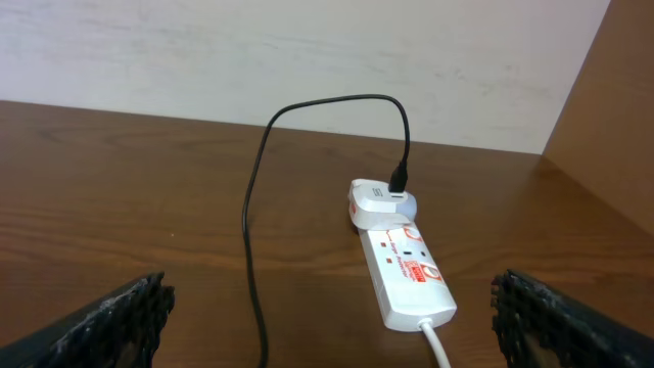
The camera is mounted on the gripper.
Query: How far forward is the socket seen at (410,271), measured from the fingertips along where the gripper points? [centimeters] No need to be exact.
Result: 17
Query: If I wanted my jaws lined up with the socket seen at (410,271), how far would I slide sideways? [centimeters] No need to be exact.
Result: right: 8
